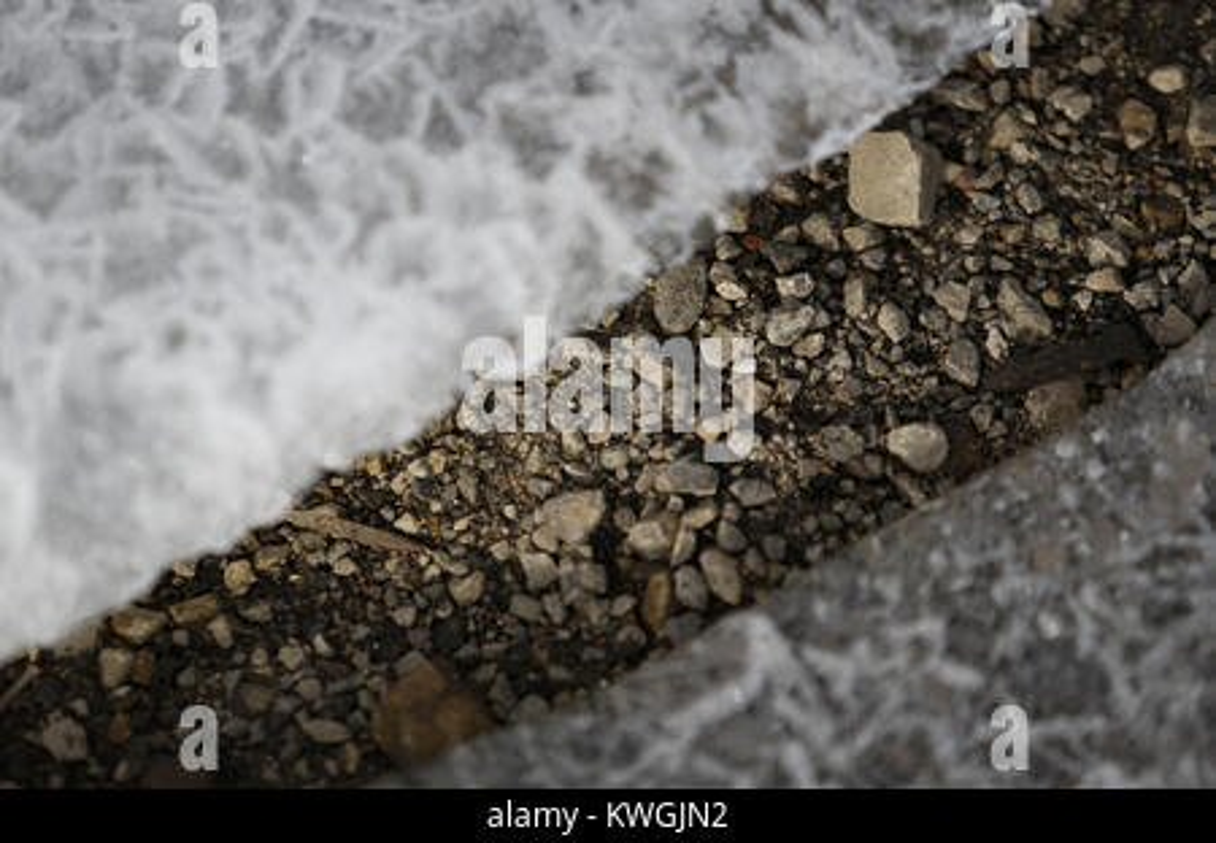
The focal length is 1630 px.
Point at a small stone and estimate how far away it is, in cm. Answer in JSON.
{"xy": [893, 179], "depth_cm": 44.0}
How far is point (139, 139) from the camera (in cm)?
44.3
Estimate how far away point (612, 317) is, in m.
0.434
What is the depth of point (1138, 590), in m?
0.401
